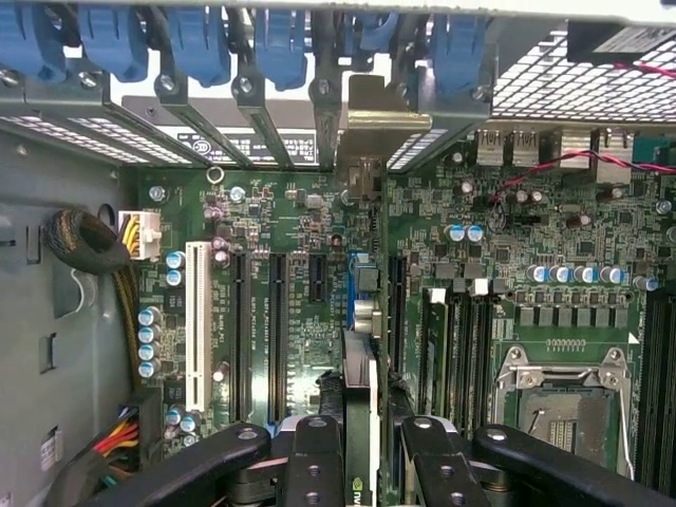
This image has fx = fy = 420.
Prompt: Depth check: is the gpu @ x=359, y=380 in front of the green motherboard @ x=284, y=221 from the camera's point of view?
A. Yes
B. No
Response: A. Yes

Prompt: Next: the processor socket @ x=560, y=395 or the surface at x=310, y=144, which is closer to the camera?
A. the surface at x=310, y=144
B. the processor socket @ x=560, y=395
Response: A. the surface at x=310, y=144

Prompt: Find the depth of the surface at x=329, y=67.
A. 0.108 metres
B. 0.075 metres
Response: A. 0.108 metres

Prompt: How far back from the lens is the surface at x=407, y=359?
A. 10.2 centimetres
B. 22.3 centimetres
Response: B. 22.3 centimetres

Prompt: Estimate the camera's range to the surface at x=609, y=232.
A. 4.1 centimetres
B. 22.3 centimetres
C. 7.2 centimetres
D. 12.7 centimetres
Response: B. 22.3 centimetres

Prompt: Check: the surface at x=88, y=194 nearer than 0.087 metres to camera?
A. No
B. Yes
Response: A. No

